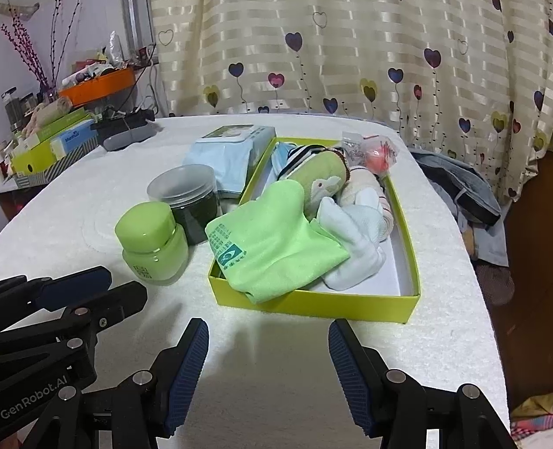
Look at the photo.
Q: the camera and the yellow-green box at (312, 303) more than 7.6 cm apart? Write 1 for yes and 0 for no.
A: 1
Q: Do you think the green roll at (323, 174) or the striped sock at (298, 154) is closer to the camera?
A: The nearer one is the green roll.
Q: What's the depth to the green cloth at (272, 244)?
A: About 19.0 cm from the camera.
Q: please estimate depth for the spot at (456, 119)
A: Somewhere near 67.6 cm.
